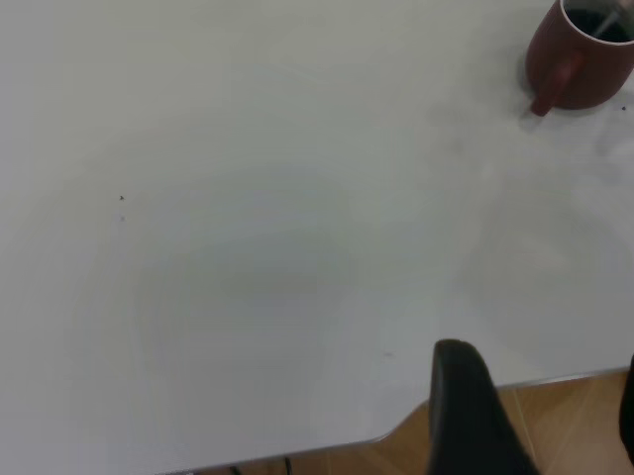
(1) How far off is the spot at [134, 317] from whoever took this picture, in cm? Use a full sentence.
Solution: The distance from the camera to the spot at [134, 317] is 48.6 cm.
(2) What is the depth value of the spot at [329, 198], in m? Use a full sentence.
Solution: The spot at [329, 198] lies at roughly 0.534 m from the camera.
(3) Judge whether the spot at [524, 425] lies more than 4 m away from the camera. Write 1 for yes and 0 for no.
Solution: 0
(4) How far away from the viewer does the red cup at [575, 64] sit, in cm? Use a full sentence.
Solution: Seen from the camera, the red cup at [575, 64] lies at a depth of 50.3 cm.
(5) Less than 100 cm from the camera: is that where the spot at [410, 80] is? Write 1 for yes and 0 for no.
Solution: 1
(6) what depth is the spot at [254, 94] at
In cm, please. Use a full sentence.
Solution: The depth of the spot at [254, 94] is 57.9 cm.
